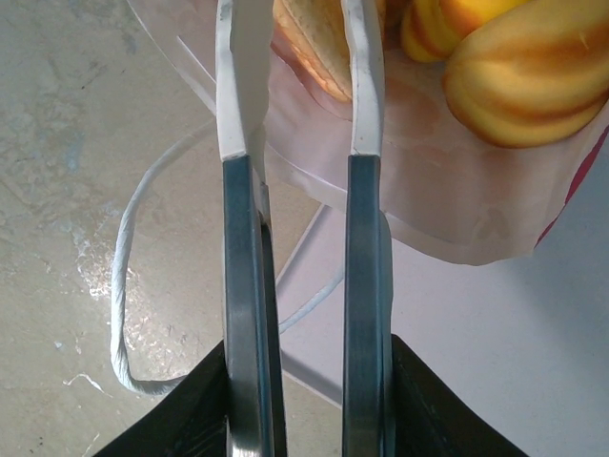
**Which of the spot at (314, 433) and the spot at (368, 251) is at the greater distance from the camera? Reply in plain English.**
The spot at (314, 433) is farther.

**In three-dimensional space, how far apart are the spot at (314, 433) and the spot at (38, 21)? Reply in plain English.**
About 38.9 centimeters, straight-line.

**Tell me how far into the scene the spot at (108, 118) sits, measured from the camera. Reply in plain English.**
Close to 29.2 centimeters.

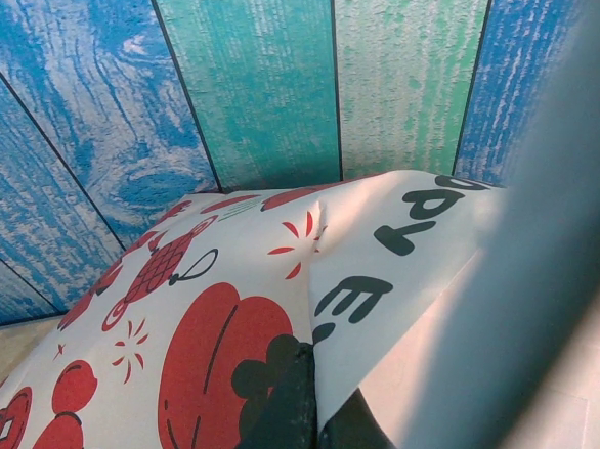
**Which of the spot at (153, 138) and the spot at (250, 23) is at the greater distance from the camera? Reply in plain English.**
The spot at (153, 138) is farther.

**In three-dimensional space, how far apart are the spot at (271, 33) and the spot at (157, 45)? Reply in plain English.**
About 6.5 centimeters, straight-line.

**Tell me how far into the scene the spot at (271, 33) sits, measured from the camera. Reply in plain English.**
Close to 23.0 centimeters.

